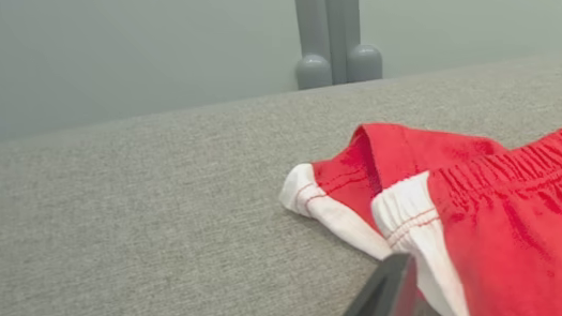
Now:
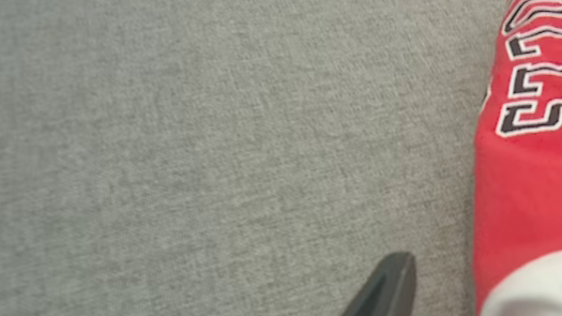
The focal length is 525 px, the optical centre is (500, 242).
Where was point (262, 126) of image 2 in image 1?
out of view
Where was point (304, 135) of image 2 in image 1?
out of view
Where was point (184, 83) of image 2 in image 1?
out of view
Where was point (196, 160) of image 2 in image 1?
out of view
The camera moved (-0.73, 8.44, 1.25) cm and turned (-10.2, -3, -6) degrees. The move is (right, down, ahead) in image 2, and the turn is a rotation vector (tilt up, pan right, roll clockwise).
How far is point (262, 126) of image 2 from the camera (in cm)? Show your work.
Same point in image 1: out of view, so can't triangulate
Estimated depth ≈ 14.6 cm
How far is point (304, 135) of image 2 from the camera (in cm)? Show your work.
Same point in image 1: out of view, so can't triangulate
Estimated depth ≈ 14.7 cm
